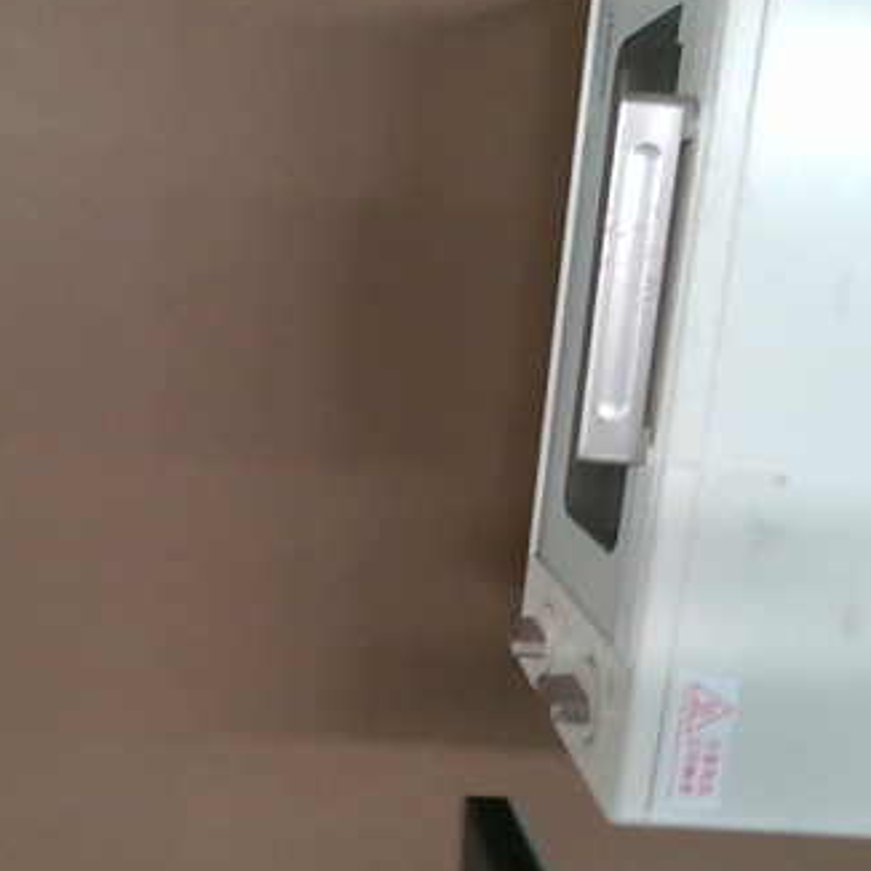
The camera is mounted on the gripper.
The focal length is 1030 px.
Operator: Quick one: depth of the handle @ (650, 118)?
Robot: 14.3 inches
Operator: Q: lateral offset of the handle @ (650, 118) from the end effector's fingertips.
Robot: 5.4 inches to the right
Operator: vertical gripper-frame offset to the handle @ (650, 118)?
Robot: 5.7 inches up
